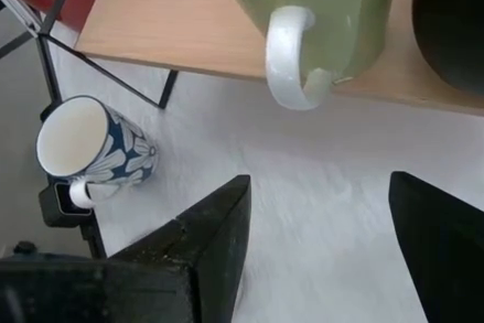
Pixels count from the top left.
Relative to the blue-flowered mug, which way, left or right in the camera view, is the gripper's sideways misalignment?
Right
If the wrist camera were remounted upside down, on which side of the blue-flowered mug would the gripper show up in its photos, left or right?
Left
